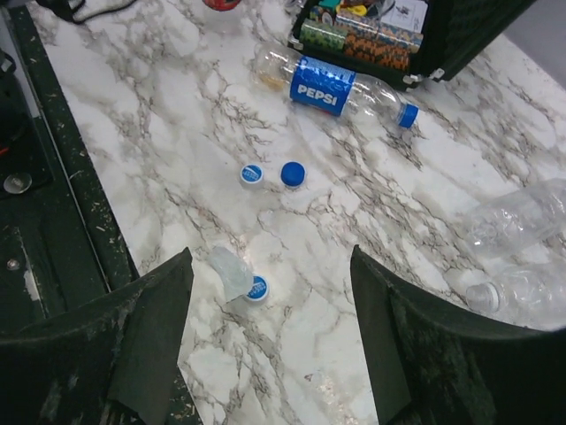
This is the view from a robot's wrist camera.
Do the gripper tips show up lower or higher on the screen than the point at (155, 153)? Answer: lower
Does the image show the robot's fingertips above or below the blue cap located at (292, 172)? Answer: below
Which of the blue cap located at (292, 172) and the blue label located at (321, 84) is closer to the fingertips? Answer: the blue cap
